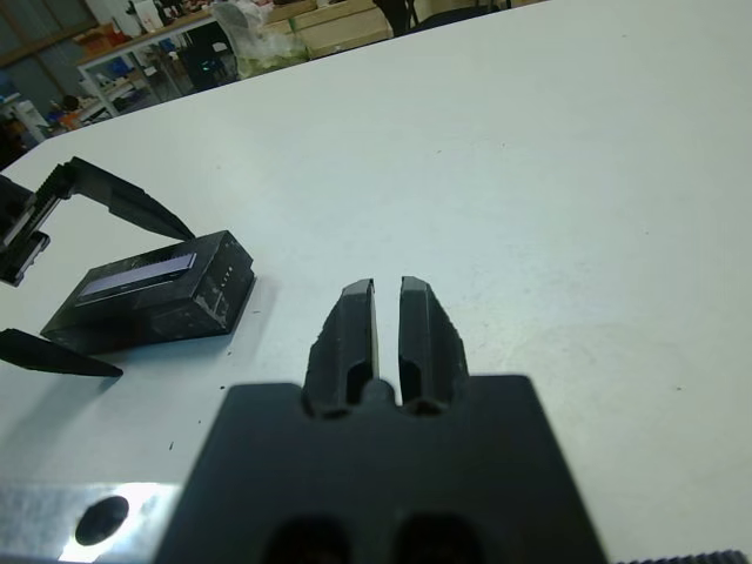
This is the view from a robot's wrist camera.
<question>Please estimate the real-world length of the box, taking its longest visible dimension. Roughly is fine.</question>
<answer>0.12 m</answer>
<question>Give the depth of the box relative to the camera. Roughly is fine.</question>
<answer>0.18 m</answer>
